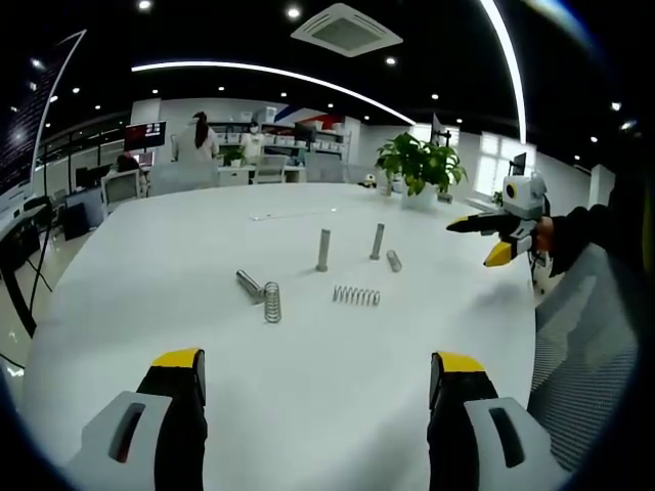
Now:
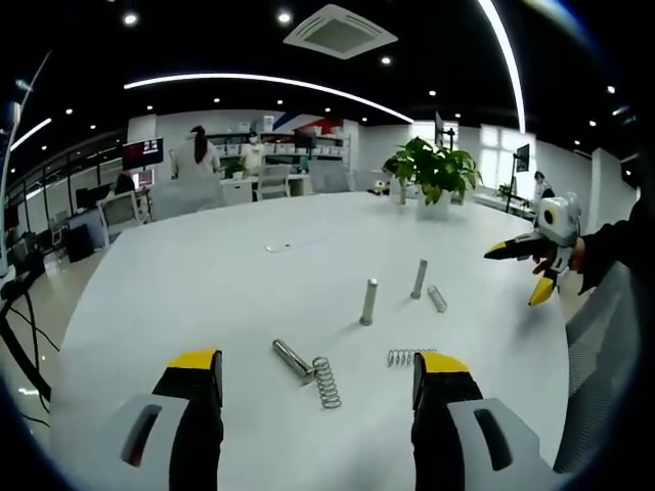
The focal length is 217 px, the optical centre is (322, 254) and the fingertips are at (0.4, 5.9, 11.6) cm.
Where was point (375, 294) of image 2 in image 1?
[328, 240]
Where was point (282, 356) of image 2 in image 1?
[242, 283]
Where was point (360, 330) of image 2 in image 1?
[315, 275]
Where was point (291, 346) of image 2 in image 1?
[250, 275]
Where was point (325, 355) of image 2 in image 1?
[277, 282]
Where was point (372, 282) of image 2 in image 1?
[325, 229]
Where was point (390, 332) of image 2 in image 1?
[342, 278]
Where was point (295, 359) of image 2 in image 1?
[251, 283]
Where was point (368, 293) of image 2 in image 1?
[322, 239]
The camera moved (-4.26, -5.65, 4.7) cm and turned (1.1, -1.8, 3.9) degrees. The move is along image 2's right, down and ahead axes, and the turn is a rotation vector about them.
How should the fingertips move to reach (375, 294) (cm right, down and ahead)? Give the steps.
Same point in image 1: (328, 240)
Lens distortion: small
With the camera's turn undone = (328, 240) rotated by (-1.1, 1.8, -3.9) degrees = (334, 244)
Parallax in y = 244 - 294 = -50 px
Pixels from centre = 244 - 254 = -10 px
Depth = (focal length · move down - pixels from centre · move ahead) / parallax = (217 · (-5.65) - (-10) · 4.7) / (-50) = (-1226.05 - (-47)) / (-50) = -1179.05 / (-50) = 23.6 cm
Right of the camera = (x - centre x) · depth / focal length = (375 - 322) · 23.6 / 217 = 5.8 cm
Down from the camera = (y - centre y) · depth / focal length = (294 - 254) · 23.6 / 217 = 4.4 cm
From the fingertips = (right, down, depth) - fingertips = (5.8, 4.4, 23.6) - (0.4, 5.9, 11.6) = (5.4, -1.5, 12.0) cm
If I closed now, would that point be between the fingertips? no
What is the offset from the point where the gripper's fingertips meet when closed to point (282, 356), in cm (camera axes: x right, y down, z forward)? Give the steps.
Same point in image 1: (242, 283)
Lens distortion: too large to triangulate
Depth ≈ 19.5 cm
Right of the camera ≈ -3.9 cm
Down from the camera ≈ 10.1 cm
From the fingertips = (right, down, depth) - fingertips = (-3.9, 10.1, 19.5) - (0.4, 5.9, 11.6) = (-4.3, 4.2, 7.9) cm
If I closed now, would that point be between the fingertips? no
